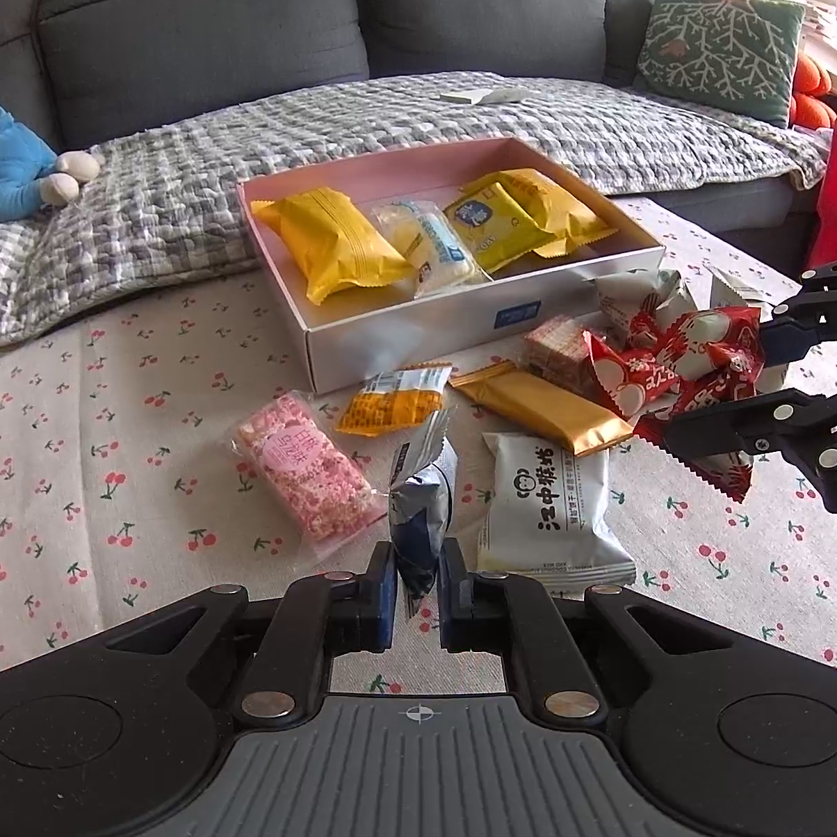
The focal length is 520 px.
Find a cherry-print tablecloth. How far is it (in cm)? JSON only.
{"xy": [39, 504], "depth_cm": 22.6}
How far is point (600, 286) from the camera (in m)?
0.281
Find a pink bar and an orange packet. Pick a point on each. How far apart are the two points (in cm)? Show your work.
Pink bar: at (303, 469), depth: about 21.3 cm
Orange packet: at (393, 400), depth: about 24.4 cm
Offset in the image plane: about 4.7 cm
Depth offset = 24.4 - 21.3 = 3.1 cm
Total distance = sqrt(offset in the image plane^2 + depth offset^2) = sqrt(4.7^2 + 3.1^2) = 5.6 cm
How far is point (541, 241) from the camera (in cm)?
31.8
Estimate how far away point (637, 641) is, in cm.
7.2
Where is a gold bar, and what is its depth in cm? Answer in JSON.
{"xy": [546, 413], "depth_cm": 23.2}
